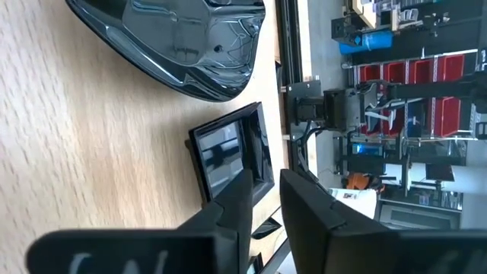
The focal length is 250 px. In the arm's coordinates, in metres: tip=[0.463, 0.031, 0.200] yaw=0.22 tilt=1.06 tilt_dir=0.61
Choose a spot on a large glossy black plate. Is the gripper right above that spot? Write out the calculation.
Large glossy black plate: pixel (183, 42)
Spot straight below the gripper: (205, 176)
Offset right in the image ≈ -0.025 m
Offset up in the image ≈ 0.060 m
Image right, in the arm's axes = (cos(yaw), sin(yaw)) = (cos(0.22), sin(0.22)) = (0.976, 0.218)
Image up, in the arm's axes = (-sin(yaw), cos(yaw)) = (-0.218, 0.976)
Move = offset right × image right + offset up × image up = -0.025 × (0.976, 0.218) + 0.060 × (-0.218, 0.976) = (-0.037, 0.053) m
New position = tip + move = (0.463, 0.031) + (-0.037, 0.053) = (0.426, 0.084) m
Distance to move = √((-0.037)² + 0.053²) = 0.065 m
Lined up (within 0.02 m)? 0.065 ≥ 0.02, so no
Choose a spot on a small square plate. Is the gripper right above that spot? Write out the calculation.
Small square plate: pixel (231, 152)
Spot straight below the gripper: (205, 176)
Offset right in the image ≈ 0.026 m
Offset up in the image ≈ 0.011 m
Image right, in the arm's axes = (cos(yaw), sin(yaw)) = (cos(0.22), sin(0.22)) = (0.976, 0.218)
Image up, in the arm's axes = (-sin(yaw), cos(yaw)) = (-0.218, 0.976)
Move = offset right × image right + offset up × image up = 0.026 × (0.976, 0.218) + 0.011 × (-0.218, 0.976) = (0.023, 0.016) m
New position = tip + move = (0.463, 0.031) + (0.023, 0.016) = (0.486, 0.047) m
Distance to move = √(0.023² + 0.016²) = 0.028 m
Lined up (within 0.02 m)? 0.028 ≥ 0.02, so no
